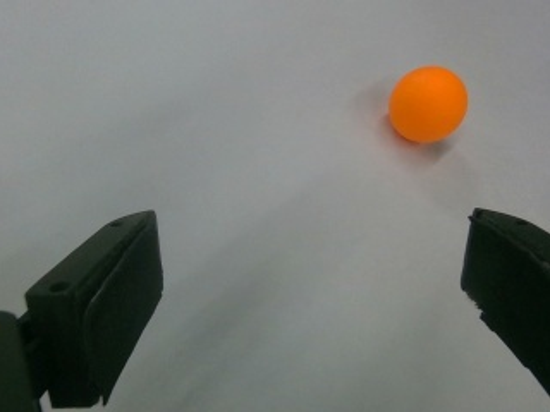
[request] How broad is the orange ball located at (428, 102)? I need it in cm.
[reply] 3.8 cm
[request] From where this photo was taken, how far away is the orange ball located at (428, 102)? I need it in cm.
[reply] 18.6 cm
